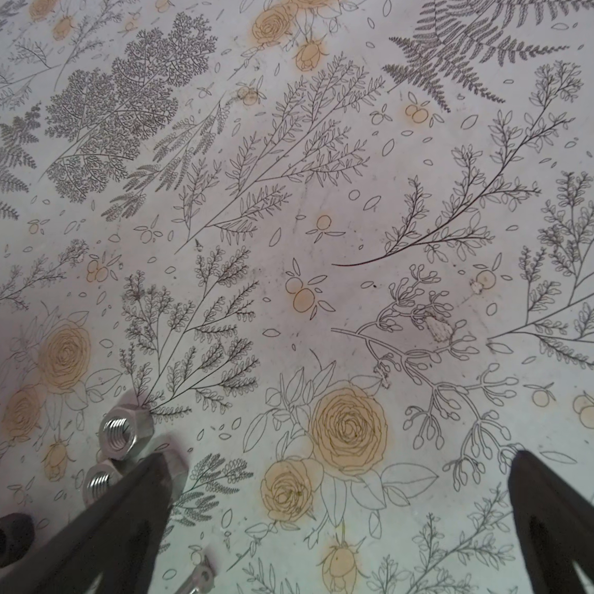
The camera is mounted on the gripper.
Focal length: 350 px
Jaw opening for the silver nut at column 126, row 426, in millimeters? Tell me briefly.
About 27 millimeters across.

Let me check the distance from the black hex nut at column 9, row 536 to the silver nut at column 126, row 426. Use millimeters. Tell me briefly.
approx 83 millimeters

